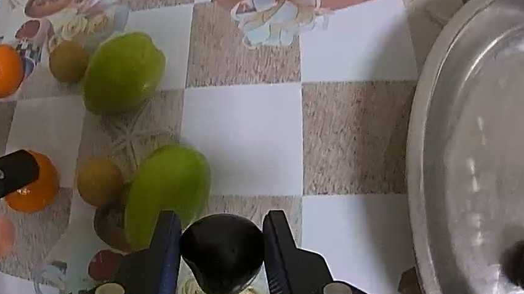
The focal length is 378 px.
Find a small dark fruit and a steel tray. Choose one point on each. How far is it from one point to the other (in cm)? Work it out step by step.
Small dark fruit: pixel (223, 253), depth: about 10.8 cm
Steel tray: pixel (497, 84), depth: about 16.7 cm
Offset in the image plane: about 16.5 cm
Depth offset = 16.7 - 10.8 = 5.9 cm
Total distance = sqrt(offset in the image plane^2 + depth offset^2) = sqrt(16.5^2 + 5.9^2) = 17.5 cm
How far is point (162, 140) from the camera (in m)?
0.208
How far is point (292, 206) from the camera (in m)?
0.178
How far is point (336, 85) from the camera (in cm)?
19.4
